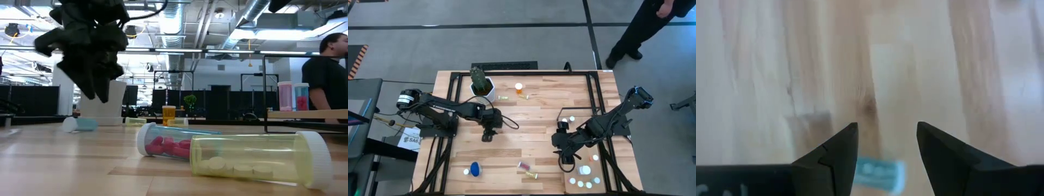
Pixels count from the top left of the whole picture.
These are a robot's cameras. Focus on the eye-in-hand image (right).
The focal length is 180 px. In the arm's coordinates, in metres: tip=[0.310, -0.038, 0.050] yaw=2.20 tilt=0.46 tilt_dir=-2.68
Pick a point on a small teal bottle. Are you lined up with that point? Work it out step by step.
Small teal bottle: pixel (880, 174)
Going straight down, the gripper lands at: (878, 126)
Error right in the image ≈ 0.001 m
Error up in the image ≈ -0.044 m
Image right, in the arm's axes = (cos(yaw), sin(yaw)) = (cos(2.20), sin(2.20)) = (-0.589, 0.808)
Image up, in the arm's axes = (-sin(yaw), cos(yaw)) = (-0.808, -0.589)
Move = error right × image right + error up × image up = 0.001 × (-0.589, 0.808) + (-0.044) × (-0.808, -0.589) = (0.035, 0.027) m
Target = tip + move = (0.310, -0.038) + (0.035, 0.027) = (0.345, -0.011) m
Length of the move = √(0.035² + 0.027²) = 0.044 m
Lined up (within 0.02 m)? 0.044 ≥ 0.02, so no
